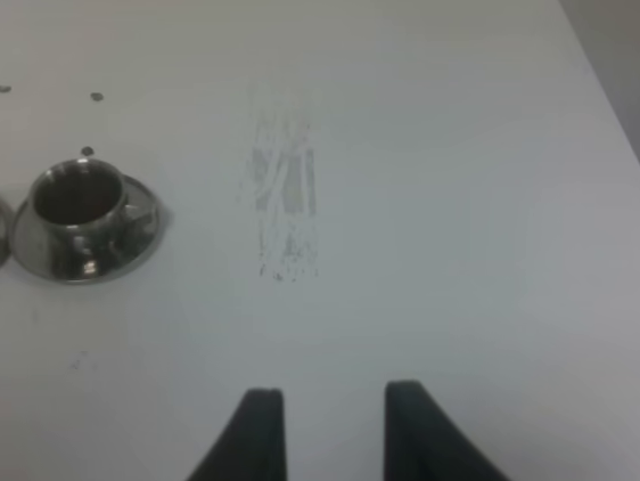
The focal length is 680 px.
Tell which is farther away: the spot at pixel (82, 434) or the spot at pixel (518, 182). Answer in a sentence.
Between the spot at pixel (518, 182) and the spot at pixel (82, 434), the one that lies farther from the camera is the spot at pixel (518, 182).
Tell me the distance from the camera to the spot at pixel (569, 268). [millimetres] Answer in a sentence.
The camera sees the spot at pixel (569, 268) at a depth of 452 mm.
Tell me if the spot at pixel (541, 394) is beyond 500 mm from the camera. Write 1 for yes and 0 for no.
0
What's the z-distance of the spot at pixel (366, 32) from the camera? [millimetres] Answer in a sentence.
Along the camera's viewing axis, the spot at pixel (366, 32) is 610 mm out.
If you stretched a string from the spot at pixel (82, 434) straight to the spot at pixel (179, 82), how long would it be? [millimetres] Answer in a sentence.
In the real scene, the spot at pixel (82, 434) and the spot at pixel (179, 82) are separated by 475 mm, point to point.
